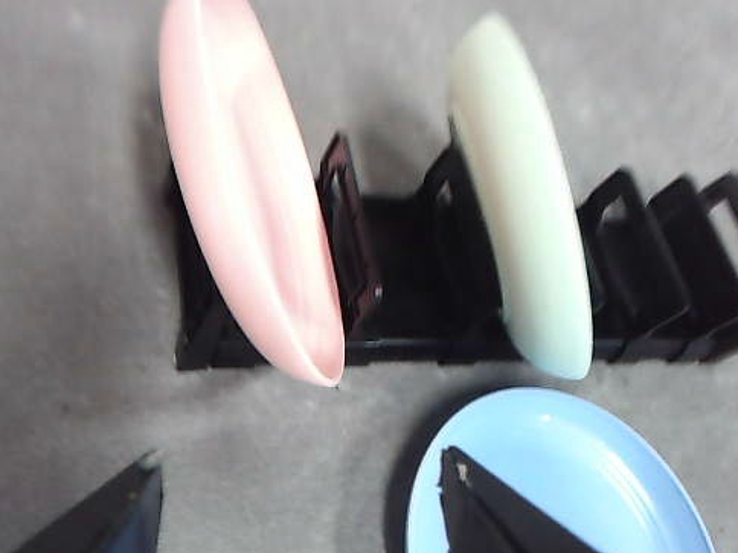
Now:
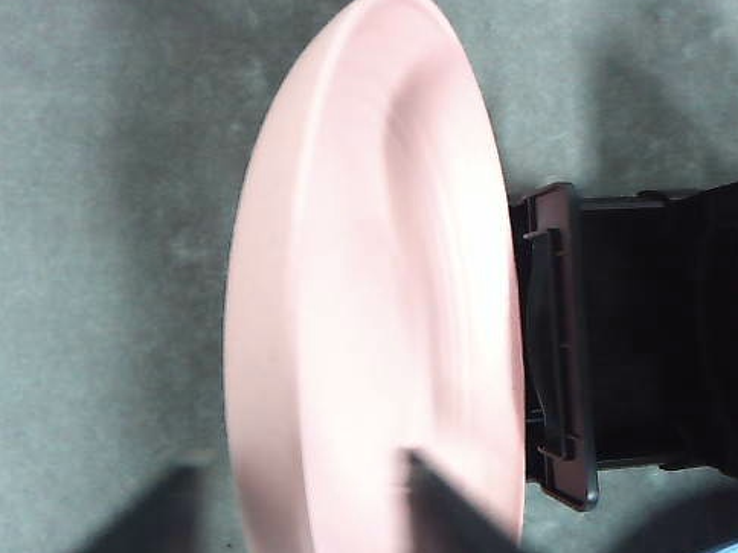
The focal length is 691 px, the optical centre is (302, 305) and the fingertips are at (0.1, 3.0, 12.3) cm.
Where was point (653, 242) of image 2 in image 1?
[408, 222]
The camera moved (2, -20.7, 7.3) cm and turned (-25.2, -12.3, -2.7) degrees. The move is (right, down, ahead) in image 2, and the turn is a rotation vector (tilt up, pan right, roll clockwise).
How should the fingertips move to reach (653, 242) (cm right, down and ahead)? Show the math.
In image 1: (408, 222)
Lens distortion: small
With the camera's turn undone = (408, 222) rotated by (25.2, 12.3, 2.7) degrees = (618, -136)
Parallax in y = -136 - 242 = -378 px
Pixels from centre = -136 - 305 = -441 px
Depth = (focal length × move down - pixels from centre × move ahead) / parallax = (691 × (-20.7) - (-441) × 7.3) / (-378) = (-14303.7 - (-3219.3)) / (-378) = -11084.4 / (-378) = 29.3 cm
Right of the camera ≈ 14.7 cm
Down from the camera ≈ -2.6 cm
From the fingertips = (right, down, depth) - fingertips = (14.7, -2.6, 29.3) - (0.1, 3.0, 12.3) = (14.6, -5.6, 17.0) cm
Is that point where the fingertips would close? no
